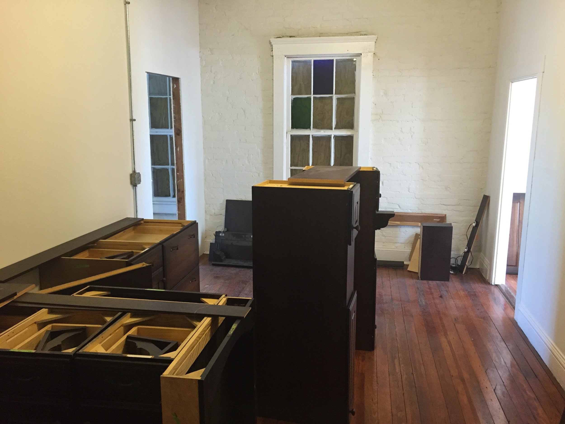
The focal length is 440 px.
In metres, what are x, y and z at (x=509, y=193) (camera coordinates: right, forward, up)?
(2.34, 4.54, 0.20)

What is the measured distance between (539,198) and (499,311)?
47.3 inches

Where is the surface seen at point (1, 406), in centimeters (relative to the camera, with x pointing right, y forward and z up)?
(-100, 157, -69)

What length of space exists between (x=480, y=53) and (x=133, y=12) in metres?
3.64

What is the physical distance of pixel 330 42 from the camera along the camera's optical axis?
5.07m

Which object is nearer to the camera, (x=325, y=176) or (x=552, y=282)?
(x=325, y=176)

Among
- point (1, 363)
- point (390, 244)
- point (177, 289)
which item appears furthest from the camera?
point (390, 244)

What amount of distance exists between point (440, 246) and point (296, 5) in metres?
3.21

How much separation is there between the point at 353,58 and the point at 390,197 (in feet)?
5.58

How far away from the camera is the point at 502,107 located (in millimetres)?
4613

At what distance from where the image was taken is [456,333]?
11.8 ft

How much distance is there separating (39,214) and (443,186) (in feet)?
13.9

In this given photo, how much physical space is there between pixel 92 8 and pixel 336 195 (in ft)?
8.15

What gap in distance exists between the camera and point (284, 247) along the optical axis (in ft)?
7.32

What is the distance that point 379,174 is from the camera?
3000mm

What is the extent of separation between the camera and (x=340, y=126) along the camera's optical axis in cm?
538

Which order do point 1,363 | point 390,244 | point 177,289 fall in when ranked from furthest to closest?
point 390,244 > point 177,289 > point 1,363

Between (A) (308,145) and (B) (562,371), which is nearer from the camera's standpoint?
(B) (562,371)

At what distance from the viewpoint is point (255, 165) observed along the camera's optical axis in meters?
5.54

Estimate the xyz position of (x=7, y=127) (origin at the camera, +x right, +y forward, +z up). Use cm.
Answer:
(-156, 249, 48)

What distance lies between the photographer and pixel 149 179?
4.18m

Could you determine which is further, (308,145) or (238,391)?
(308,145)

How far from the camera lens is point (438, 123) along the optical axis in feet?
16.7
